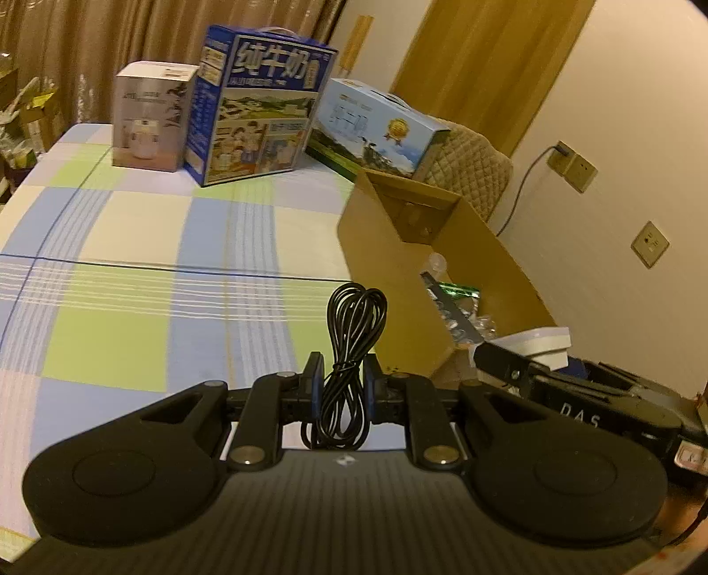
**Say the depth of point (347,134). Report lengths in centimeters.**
69.2 cm

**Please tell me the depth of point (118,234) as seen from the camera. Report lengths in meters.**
0.391 m

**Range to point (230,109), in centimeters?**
45.7 cm

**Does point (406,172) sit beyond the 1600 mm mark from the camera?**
no

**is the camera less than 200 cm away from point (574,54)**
yes

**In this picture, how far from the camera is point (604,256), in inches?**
26.7 in

